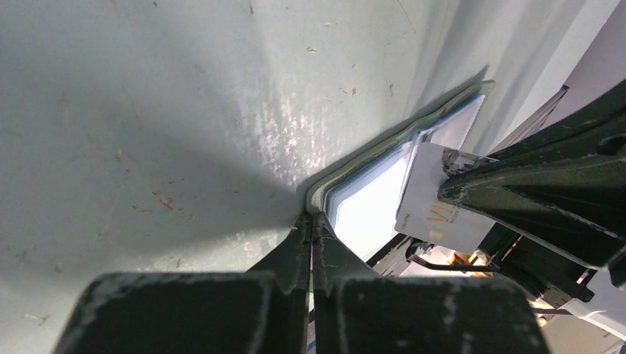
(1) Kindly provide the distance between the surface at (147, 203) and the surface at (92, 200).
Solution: They're about 0.5 inches apart.
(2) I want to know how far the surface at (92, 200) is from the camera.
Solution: 2.9 inches, roughly.
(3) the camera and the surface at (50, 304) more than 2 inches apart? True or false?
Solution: true
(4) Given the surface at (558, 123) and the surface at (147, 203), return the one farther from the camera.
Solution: The surface at (558, 123), I'd say.
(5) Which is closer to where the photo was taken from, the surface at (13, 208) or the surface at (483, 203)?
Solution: The surface at (13, 208), it seems.
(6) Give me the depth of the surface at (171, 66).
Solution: Roughly 2.7 inches from the viewpoint.
